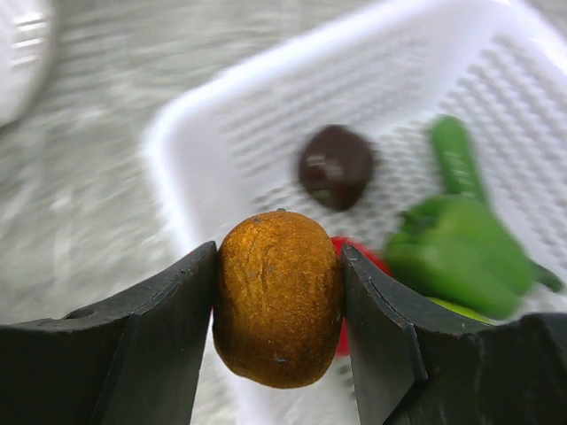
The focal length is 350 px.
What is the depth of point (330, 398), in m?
0.256
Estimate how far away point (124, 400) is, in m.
0.070
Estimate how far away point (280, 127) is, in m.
0.266
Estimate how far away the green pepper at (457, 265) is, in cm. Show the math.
Actual size ≈ 6.5 cm
Endpoints: (439, 298), (490, 210)
Size in the image = √((490 - 439)² + (298 - 210)²) = 102 px
Depth = focal length · actual size / size in the image = 350 · 6.5 / 102 = 22.3 cm
